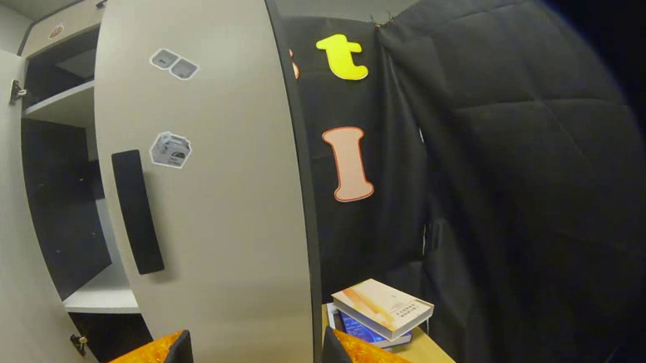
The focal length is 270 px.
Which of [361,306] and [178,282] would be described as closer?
[178,282]

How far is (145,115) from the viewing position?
0.254 m

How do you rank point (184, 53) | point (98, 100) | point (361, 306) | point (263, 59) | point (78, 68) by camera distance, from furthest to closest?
point (361, 306) > point (78, 68) > point (263, 59) > point (184, 53) > point (98, 100)

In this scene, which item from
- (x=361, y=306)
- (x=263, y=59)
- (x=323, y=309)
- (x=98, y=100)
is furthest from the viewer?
(x=323, y=309)

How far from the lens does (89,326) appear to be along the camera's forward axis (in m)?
0.306

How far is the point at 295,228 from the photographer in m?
0.356

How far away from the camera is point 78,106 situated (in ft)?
1.140

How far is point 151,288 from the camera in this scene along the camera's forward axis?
252mm

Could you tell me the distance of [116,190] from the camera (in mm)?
231

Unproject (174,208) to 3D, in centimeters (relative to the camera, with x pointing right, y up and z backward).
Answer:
(-17.3, -3.3, -27.5)

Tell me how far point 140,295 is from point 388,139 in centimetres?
97.4

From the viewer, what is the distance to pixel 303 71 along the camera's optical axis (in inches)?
36.13

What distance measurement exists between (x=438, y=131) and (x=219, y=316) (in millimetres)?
912

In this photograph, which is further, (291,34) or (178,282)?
(291,34)

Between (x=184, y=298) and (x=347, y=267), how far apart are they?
75.2cm

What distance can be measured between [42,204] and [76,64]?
1.303 feet

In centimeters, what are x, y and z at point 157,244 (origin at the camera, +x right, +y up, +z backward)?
(-17.6, -7.4, -23.7)

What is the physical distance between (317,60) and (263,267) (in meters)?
0.914

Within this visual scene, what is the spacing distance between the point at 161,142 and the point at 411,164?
903 mm

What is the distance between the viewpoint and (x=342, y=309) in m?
0.702

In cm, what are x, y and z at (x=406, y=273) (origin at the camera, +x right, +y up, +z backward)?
(36.2, -40.7, -100.4)

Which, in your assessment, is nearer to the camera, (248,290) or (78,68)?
(248,290)

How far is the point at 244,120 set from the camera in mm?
318
